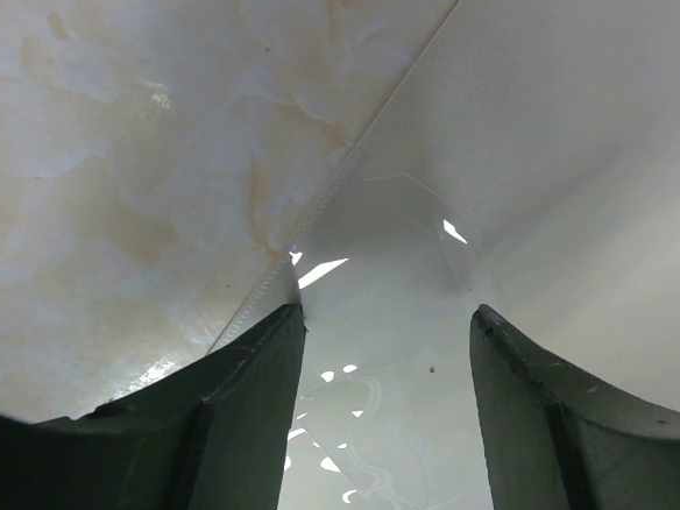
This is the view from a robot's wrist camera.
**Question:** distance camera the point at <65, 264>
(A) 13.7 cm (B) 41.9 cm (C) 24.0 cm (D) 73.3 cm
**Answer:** A

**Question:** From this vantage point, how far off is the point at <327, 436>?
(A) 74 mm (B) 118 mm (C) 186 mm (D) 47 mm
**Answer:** C

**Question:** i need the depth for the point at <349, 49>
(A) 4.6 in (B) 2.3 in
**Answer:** A

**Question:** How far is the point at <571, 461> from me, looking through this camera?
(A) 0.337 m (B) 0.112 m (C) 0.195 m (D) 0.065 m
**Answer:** D

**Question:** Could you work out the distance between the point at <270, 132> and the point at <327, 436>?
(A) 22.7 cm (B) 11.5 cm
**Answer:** B

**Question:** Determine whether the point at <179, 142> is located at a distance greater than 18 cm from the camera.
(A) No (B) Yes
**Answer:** A

